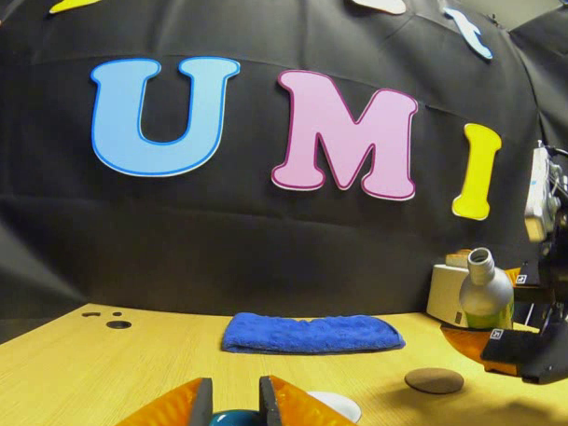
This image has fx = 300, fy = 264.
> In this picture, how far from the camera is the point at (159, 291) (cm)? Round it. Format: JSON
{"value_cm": 63}
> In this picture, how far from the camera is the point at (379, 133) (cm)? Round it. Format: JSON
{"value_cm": 70}
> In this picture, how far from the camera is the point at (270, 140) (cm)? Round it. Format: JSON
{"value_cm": 65}
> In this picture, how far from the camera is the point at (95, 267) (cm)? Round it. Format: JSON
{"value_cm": 58}
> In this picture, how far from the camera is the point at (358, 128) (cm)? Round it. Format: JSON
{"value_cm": 69}
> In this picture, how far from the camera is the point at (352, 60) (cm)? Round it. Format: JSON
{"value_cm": 70}
